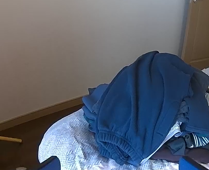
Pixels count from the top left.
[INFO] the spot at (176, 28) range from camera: 6.2 feet
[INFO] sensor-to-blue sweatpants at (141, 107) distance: 1.6 feet
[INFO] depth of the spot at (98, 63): 5.7 feet
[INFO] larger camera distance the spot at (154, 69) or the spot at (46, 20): The spot at (46, 20)
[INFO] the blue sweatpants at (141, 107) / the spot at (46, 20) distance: 3.9 feet
